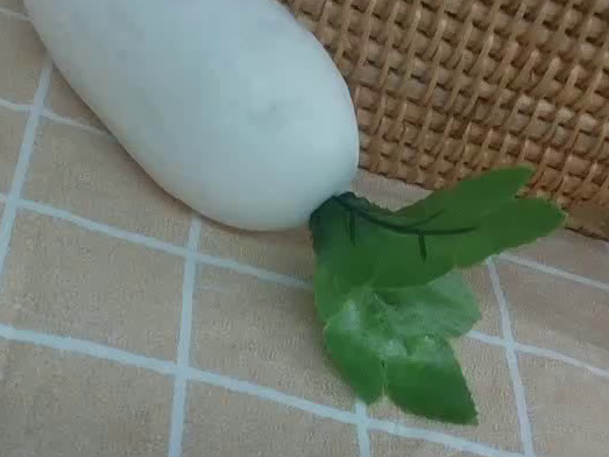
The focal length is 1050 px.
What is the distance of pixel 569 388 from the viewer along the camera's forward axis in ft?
0.995

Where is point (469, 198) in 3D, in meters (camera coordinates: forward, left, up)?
(0.262, -0.040, 0.007)

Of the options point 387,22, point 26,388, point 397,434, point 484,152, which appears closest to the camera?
point 26,388

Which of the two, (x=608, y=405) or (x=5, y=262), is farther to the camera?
(x=608, y=405)

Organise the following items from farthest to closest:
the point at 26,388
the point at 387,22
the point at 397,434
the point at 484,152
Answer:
1. the point at 484,152
2. the point at 387,22
3. the point at 397,434
4. the point at 26,388

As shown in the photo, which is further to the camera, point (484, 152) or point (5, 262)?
point (484, 152)

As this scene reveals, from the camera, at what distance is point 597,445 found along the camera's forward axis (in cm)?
29.1

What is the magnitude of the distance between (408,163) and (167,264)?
0.099 m

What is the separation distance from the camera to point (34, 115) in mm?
291

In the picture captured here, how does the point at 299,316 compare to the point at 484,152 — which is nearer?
the point at 299,316

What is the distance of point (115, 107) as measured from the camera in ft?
0.907

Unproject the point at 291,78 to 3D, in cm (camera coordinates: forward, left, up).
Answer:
(26.0, 0.3, 3.6)

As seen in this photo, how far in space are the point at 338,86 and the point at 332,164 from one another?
0.020m

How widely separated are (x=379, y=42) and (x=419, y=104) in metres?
0.026

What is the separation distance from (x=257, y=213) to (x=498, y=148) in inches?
3.78

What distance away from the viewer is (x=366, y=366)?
0.877 feet

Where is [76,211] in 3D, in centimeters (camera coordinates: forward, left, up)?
(27.1, 5.9, 0.4)

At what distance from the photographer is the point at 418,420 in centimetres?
27.0

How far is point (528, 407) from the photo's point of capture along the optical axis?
29.0 cm

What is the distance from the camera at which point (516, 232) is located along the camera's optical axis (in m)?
0.240

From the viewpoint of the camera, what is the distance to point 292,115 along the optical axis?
258mm

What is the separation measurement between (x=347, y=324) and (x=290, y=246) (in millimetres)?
41
